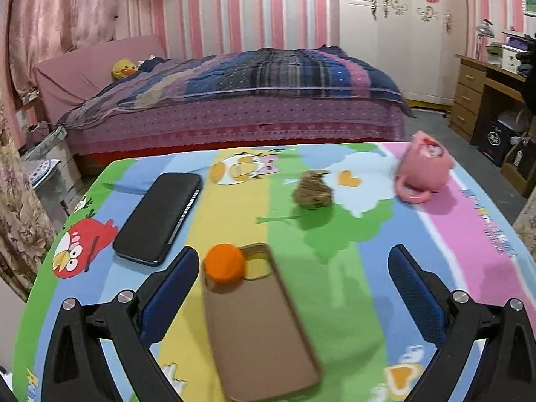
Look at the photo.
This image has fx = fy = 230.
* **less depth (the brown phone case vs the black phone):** the brown phone case
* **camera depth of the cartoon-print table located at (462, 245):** 22 centimetres
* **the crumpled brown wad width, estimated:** 4 centimetres
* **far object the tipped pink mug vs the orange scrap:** the tipped pink mug
